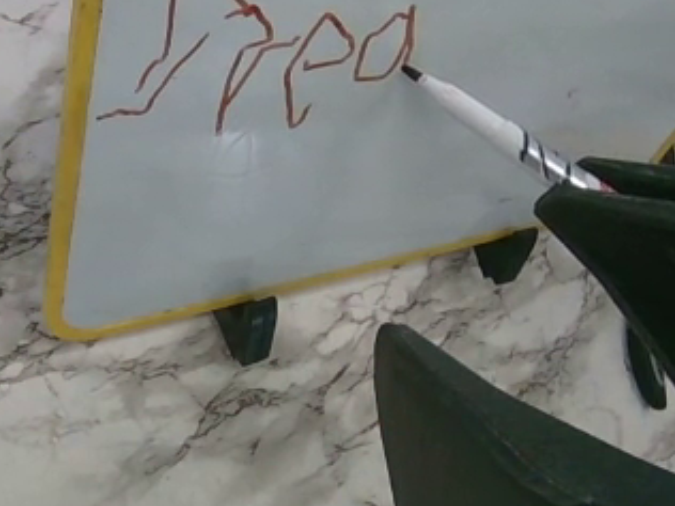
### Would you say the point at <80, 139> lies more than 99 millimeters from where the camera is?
Yes.

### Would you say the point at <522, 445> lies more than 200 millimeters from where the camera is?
No.

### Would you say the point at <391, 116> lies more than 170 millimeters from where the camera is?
Yes.

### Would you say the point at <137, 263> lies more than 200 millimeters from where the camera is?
Yes.

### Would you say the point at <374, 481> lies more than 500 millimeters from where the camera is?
No.

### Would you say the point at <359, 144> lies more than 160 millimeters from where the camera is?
Yes.

